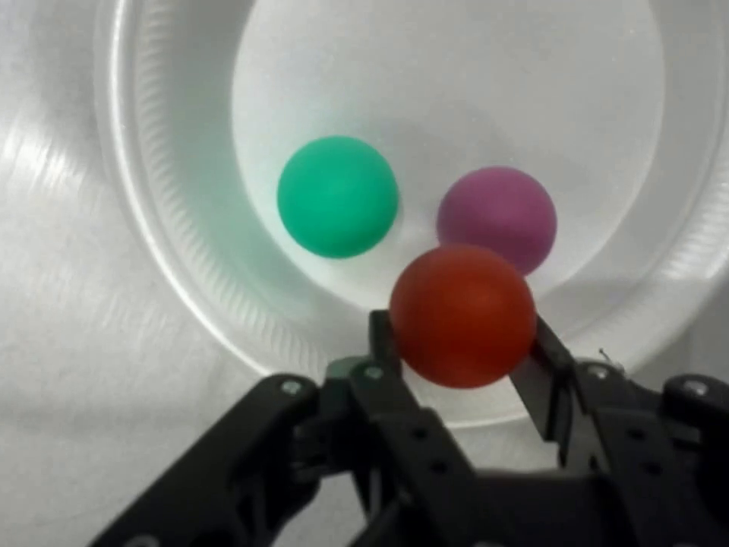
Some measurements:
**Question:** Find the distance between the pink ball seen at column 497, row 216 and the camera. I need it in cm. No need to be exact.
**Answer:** About 17 centimeters from the camera.

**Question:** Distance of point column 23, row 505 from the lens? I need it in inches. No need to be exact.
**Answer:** Close to 9 inches.

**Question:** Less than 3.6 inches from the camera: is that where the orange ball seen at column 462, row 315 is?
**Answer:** no

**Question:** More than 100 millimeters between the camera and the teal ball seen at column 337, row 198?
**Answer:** yes

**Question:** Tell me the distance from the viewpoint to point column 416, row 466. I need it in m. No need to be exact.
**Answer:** The depth is 0.09 meters.

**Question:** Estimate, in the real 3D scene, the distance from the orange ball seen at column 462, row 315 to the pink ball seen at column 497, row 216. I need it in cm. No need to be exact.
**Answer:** It comes to 5 centimeters.

